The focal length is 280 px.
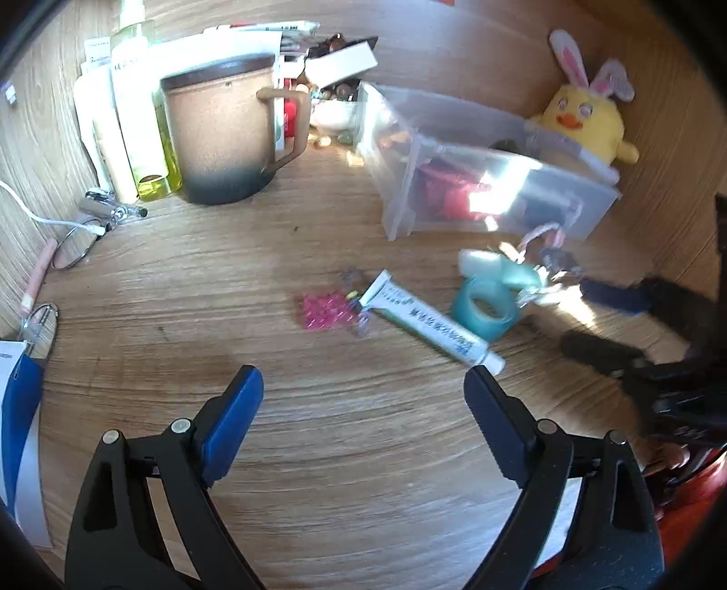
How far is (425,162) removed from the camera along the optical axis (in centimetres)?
14.6

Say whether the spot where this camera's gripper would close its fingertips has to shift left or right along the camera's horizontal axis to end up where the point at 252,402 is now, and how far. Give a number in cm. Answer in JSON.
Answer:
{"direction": "left", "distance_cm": 4.4}

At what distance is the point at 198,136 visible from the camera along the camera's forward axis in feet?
0.47

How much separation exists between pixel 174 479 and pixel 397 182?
179 millimetres

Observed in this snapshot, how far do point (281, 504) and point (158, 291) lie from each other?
0.474ft

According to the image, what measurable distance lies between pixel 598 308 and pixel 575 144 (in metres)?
0.26

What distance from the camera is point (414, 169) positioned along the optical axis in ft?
0.49

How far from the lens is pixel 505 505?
0.10 meters

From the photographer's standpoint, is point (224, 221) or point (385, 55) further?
point (385, 55)

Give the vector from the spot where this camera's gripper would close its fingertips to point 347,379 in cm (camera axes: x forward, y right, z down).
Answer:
(0.1, -0.7, 0.7)

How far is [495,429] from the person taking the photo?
7.6 cm

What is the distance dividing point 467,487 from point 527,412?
0.06 metres

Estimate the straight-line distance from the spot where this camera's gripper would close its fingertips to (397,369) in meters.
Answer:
0.02

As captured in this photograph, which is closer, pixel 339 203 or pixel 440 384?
pixel 440 384

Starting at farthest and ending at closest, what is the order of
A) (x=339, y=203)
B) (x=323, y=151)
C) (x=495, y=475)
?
(x=323, y=151)
(x=339, y=203)
(x=495, y=475)

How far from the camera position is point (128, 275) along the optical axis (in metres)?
0.15

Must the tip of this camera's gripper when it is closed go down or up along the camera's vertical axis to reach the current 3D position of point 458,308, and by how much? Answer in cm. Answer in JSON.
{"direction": "up", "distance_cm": 2.6}

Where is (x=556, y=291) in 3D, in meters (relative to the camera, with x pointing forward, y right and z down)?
(0.174, 0.146, -0.001)

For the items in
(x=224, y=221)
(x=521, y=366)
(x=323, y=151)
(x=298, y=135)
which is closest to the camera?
(x=521, y=366)

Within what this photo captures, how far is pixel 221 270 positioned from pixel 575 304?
0.27m

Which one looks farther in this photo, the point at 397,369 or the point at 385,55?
the point at 385,55

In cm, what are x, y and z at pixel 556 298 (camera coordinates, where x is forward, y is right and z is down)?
(17.2, 14.5, 0.4)

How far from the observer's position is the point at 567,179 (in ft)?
0.55

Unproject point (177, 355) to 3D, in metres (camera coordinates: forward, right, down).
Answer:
(0.124, -0.100, 0.034)

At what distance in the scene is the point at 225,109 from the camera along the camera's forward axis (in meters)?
0.14

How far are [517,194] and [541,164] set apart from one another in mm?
32

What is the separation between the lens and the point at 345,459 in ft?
0.35
